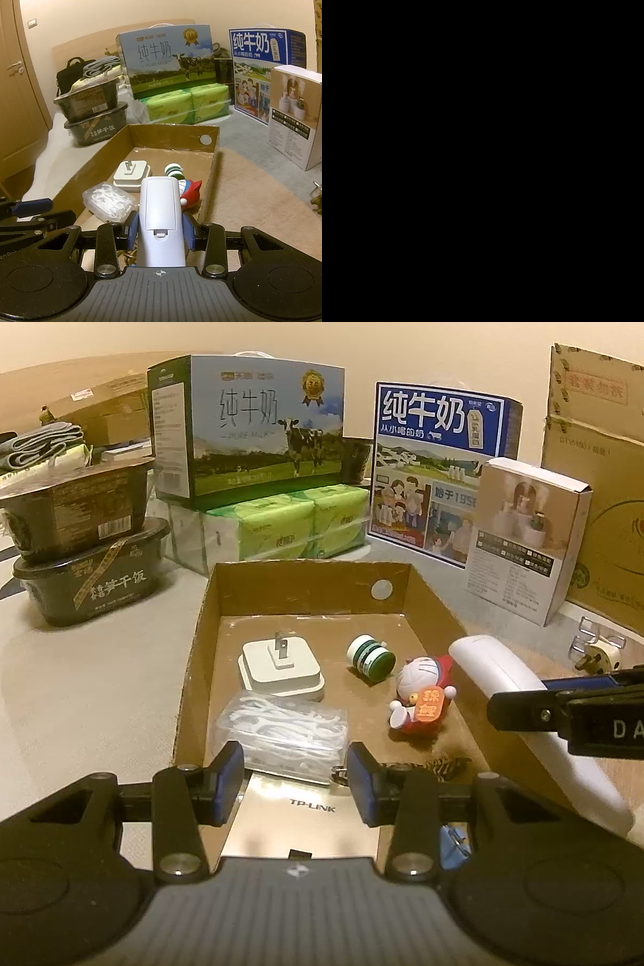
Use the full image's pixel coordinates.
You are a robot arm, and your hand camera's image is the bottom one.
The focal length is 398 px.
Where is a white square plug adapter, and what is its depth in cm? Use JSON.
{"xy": [282, 668], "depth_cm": 30.9}
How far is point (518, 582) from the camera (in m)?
0.445
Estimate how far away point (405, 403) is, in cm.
51.2
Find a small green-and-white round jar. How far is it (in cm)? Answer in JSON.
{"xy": [371, 660], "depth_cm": 32.9}
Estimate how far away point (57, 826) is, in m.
0.062
